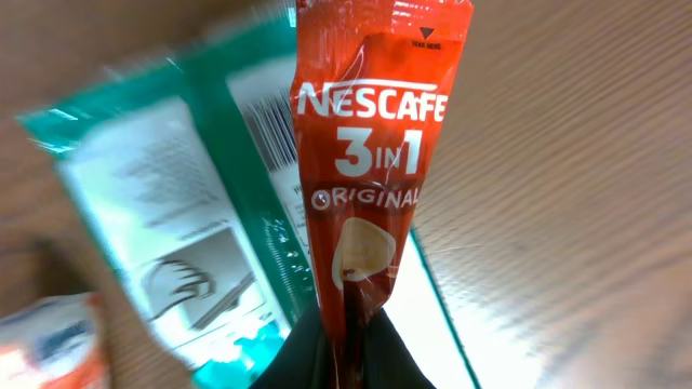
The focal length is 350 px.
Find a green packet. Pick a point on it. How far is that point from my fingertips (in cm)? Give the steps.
Where the fingertips would meet: pixel (345, 319), depth ≈ 9.5 cm
Green packet: pixel (149, 142), depth ≈ 15.1 cm
Ahead = object depth − fingertip depth = 15.1 − 9.5 = 5.6 cm
Right of the fingertips ≈ -8.5 cm
Down from the fingertips ≈ -5.7 cm
Distance = √(ahead² + right² + down²) = √(5.6² + (-8.5)² + (-5.7)²) = 11.7 cm
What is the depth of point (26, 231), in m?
0.172
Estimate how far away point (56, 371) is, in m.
0.140
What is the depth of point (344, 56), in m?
0.066
